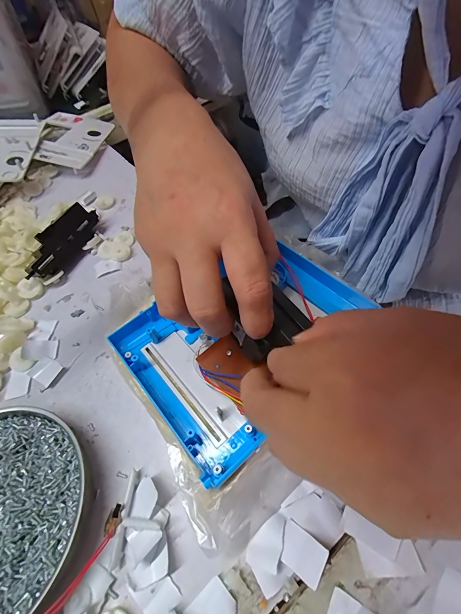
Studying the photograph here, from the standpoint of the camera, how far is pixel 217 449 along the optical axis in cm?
18.7

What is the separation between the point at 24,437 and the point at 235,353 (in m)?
0.17

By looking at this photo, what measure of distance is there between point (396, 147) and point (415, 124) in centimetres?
1.3

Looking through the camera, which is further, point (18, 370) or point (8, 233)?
point (8, 233)

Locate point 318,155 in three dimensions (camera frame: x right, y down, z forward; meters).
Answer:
(0.061, -0.107, 0.212)

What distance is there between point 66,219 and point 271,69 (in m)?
0.25

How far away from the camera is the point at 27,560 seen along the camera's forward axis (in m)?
0.18

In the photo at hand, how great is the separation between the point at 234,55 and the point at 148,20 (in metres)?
0.09

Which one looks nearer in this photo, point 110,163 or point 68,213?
point 68,213

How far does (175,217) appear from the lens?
15.9 cm

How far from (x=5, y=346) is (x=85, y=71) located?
57.5 centimetres

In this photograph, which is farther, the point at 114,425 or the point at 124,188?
the point at 124,188

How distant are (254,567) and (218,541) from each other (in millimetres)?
36

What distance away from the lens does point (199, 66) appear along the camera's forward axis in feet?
0.89

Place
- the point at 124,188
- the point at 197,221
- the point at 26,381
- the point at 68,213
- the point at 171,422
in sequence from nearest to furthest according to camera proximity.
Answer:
the point at 197,221 < the point at 171,422 < the point at 26,381 < the point at 68,213 < the point at 124,188

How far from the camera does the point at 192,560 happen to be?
18.5cm

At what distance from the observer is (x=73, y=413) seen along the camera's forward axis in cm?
24.4

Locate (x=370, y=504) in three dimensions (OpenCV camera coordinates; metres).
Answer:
(0.049, 0.069, 0.105)

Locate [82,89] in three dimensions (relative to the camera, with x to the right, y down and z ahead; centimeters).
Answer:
(-28.4, -41.7, 58.1)

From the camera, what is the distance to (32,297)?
317mm

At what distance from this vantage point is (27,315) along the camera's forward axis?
0.30 metres

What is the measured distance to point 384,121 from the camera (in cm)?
17.1

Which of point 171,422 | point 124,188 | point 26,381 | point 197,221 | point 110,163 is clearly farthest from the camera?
point 110,163
